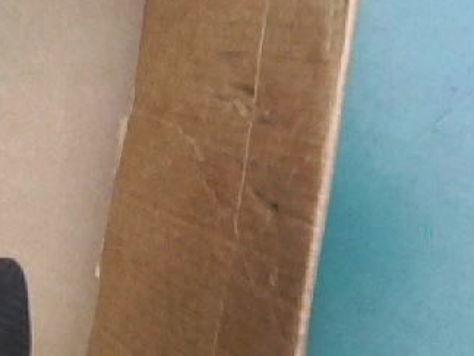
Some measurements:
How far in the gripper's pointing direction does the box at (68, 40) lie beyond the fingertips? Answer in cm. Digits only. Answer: 17.9
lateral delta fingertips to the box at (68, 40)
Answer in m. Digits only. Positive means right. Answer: -0.076
